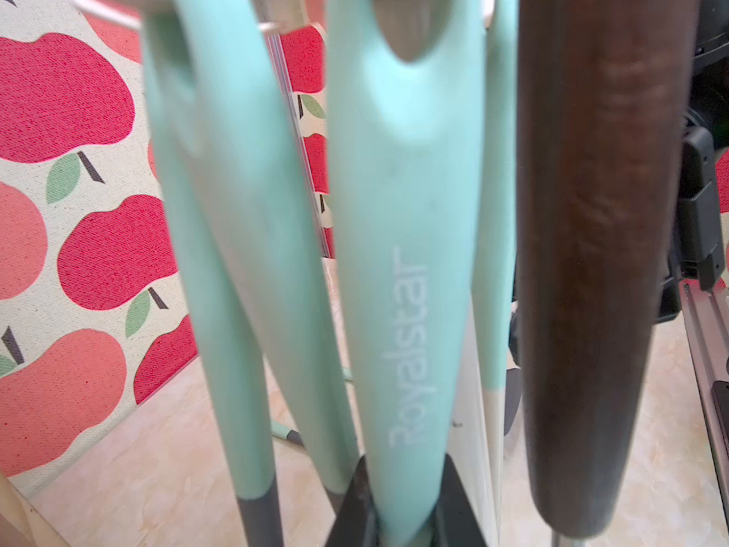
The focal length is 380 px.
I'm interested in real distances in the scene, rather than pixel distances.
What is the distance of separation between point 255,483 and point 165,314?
62.2cm

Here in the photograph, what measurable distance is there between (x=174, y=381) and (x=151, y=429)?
0.280ft

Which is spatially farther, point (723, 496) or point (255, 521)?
point (723, 496)

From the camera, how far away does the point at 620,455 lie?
7.0 cm

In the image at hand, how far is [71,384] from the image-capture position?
55.0 cm

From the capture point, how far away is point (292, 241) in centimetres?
6.3

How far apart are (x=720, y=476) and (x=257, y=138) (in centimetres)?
50.5

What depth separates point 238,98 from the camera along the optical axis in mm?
54

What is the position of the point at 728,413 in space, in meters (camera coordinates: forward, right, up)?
(0.380, 0.397, -0.142)

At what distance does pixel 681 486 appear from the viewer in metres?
0.350

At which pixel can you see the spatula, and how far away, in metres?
[407, 216], 0.052 metres

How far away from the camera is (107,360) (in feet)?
1.906

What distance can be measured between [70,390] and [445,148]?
2.149 feet

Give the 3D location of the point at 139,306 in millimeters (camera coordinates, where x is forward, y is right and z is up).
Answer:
(610, -330, -44)

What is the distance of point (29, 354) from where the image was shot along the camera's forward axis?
1.681 feet

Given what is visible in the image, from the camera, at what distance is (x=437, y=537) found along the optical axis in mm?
65

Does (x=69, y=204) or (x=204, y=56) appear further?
(x=69, y=204)

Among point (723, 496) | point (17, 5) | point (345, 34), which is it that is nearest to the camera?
point (345, 34)
